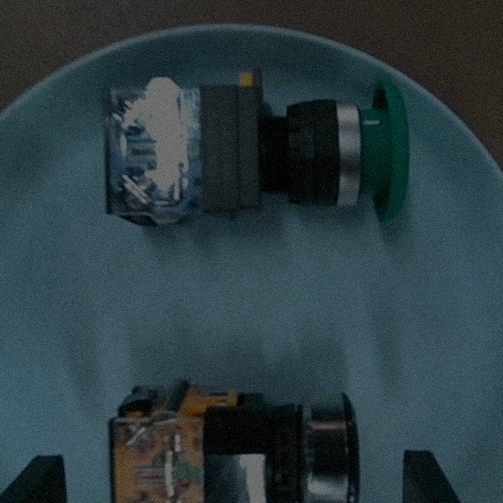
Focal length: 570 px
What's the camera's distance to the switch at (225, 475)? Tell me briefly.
Around 15.0 cm.

